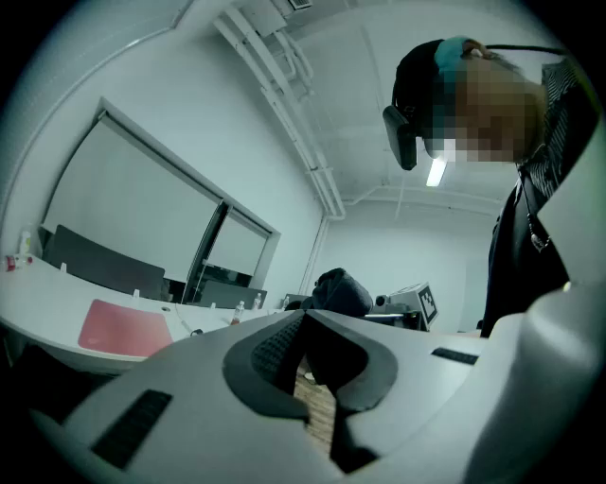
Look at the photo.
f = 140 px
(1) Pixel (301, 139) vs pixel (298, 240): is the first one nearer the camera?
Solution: Yes
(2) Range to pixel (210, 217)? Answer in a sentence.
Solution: It's roughly 1.30 metres from the lens.
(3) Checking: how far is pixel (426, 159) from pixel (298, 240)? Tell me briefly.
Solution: Close to 2.42 metres.
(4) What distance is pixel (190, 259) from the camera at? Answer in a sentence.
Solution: That's 1.16 metres.
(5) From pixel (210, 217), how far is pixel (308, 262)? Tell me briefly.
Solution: Best guess: 1.85 metres.
